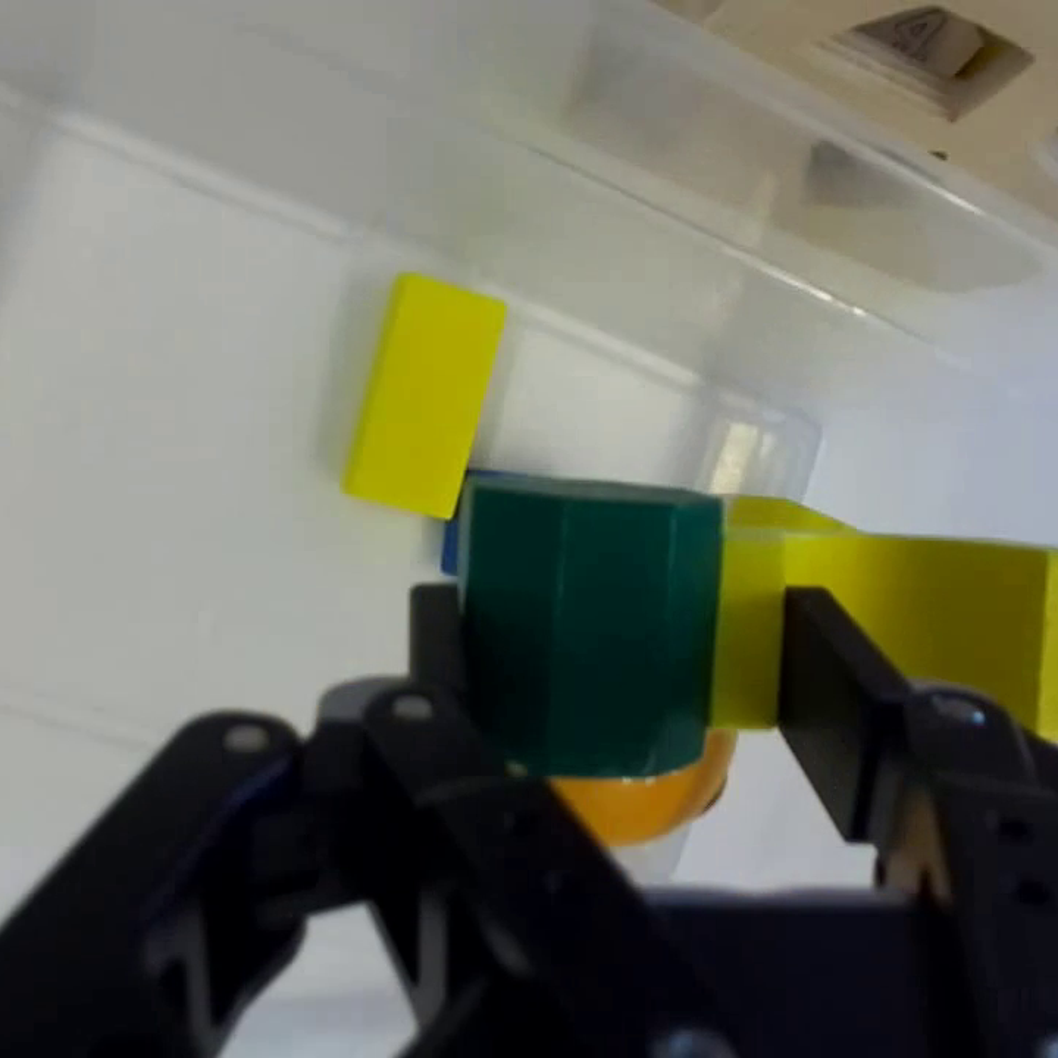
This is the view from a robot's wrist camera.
Query: At which pixel can you see a loose yellow block, and how far away, in mm? If it isn't there, say 'missing'.
Result: <425, 396>, 282 mm
Query: Where in the image can you see a dark green block? If it isn't there, say 'missing'.
Result: <594, 625>
